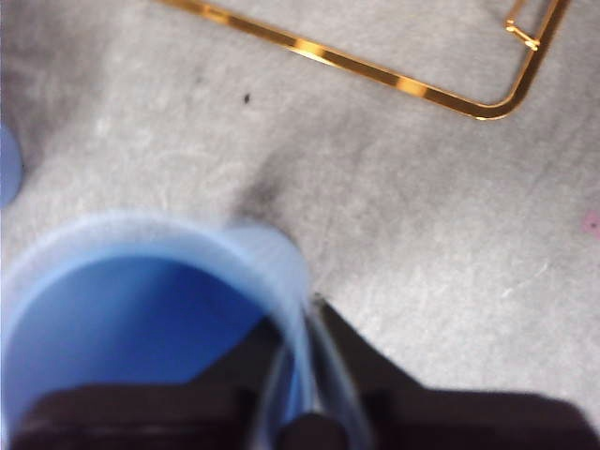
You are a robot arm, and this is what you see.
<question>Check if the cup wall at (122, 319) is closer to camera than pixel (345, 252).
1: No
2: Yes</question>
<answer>2</answer>
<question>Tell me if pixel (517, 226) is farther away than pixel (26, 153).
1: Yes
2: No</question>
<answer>2</answer>
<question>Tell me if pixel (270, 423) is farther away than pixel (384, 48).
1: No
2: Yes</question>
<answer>1</answer>
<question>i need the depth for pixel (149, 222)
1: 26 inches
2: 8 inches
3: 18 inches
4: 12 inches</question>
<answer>2</answer>
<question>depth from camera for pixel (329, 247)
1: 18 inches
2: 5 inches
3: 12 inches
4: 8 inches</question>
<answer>4</answer>
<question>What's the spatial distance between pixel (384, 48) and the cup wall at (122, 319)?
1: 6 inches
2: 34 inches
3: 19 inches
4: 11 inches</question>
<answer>1</answer>
